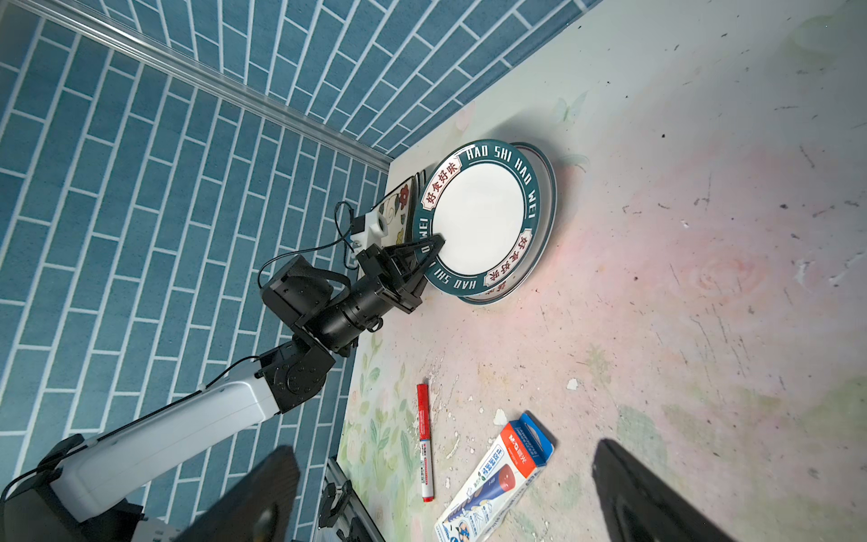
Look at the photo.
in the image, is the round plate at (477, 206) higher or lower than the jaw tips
Higher
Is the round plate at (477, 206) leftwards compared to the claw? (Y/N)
N
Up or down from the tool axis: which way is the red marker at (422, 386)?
Down
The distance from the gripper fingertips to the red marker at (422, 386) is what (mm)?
About 394 millimeters
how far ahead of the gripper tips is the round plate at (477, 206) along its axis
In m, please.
About 0.316 meters
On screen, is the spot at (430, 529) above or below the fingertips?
Below
